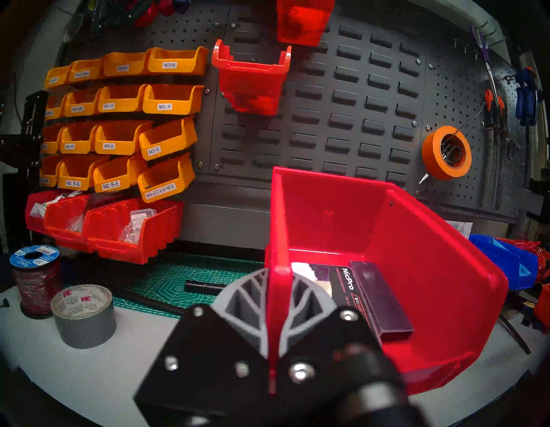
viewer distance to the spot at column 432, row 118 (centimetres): 43
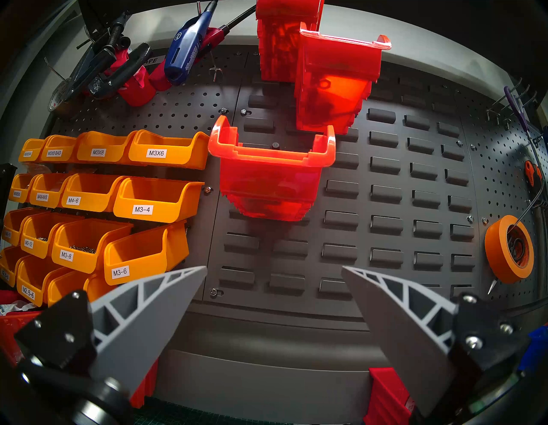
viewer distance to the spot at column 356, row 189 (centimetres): 33
